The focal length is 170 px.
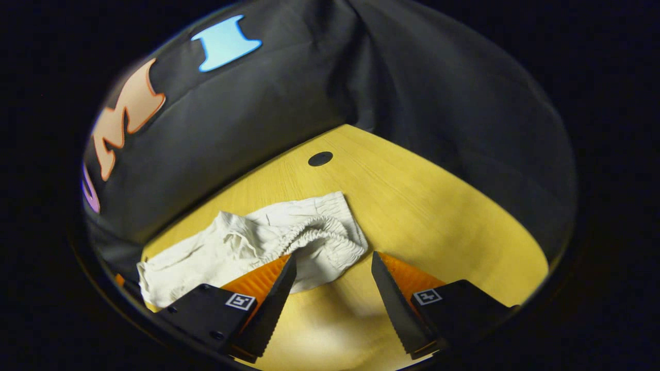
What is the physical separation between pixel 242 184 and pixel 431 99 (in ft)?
1.801

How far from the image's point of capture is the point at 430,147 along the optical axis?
428mm

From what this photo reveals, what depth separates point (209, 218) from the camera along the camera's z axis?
27.5cm

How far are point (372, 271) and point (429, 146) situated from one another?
0.467 metres

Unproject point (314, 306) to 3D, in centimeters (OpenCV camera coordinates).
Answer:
(-1.5, 12.8, 12.1)

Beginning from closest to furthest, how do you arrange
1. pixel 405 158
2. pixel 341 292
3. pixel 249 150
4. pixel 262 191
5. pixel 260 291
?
1. pixel 260 291
2. pixel 341 292
3. pixel 405 158
4. pixel 262 191
5. pixel 249 150

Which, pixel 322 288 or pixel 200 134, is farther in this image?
pixel 200 134

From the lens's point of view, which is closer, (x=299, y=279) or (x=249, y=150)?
(x=299, y=279)

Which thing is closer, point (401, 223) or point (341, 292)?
point (341, 292)

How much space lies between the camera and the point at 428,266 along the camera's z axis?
0.121 metres

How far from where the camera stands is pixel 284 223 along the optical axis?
0.204 metres

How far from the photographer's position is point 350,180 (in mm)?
241

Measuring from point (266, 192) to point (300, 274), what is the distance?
180 millimetres

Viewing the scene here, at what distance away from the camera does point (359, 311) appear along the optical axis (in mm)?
107

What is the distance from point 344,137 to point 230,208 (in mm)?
293

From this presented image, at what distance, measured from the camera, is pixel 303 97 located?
0.313 meters

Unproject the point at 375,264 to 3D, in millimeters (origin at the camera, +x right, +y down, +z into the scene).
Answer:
(39, 73, 126)

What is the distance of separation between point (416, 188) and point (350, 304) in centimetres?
17.3

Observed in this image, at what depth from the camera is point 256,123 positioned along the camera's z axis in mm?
305

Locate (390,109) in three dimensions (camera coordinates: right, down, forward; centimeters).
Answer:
(18.0, -27.4, 41.5)

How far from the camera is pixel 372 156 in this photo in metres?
0.268

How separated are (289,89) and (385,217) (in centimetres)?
34.1

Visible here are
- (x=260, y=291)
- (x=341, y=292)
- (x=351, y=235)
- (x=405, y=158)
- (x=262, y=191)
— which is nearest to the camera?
(x=260, y=291)
